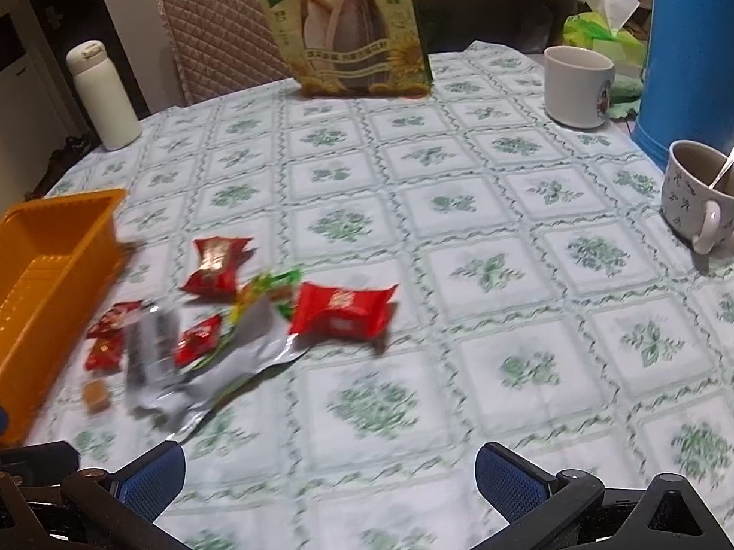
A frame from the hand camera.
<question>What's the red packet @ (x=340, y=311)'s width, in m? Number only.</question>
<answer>0.034</answer>
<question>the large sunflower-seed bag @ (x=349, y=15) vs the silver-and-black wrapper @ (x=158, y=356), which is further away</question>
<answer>large sunflower-seed bag</answer>
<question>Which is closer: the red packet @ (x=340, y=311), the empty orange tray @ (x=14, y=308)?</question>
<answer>red packet</answer>
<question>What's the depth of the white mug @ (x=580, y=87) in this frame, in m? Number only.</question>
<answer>0.375</answer>
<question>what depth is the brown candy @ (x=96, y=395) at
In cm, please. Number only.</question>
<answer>30.2</answer>
